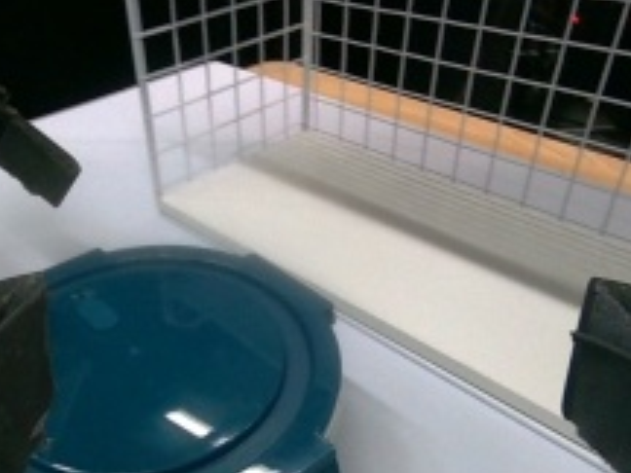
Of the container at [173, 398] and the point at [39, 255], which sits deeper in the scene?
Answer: Probably the point at [39, 255].
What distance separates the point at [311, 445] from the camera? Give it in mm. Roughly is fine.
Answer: 189 millimeters from the camera.
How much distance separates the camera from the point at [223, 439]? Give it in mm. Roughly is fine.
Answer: 188 millimeters or so.
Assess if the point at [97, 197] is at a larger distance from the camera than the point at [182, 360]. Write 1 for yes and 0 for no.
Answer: 1
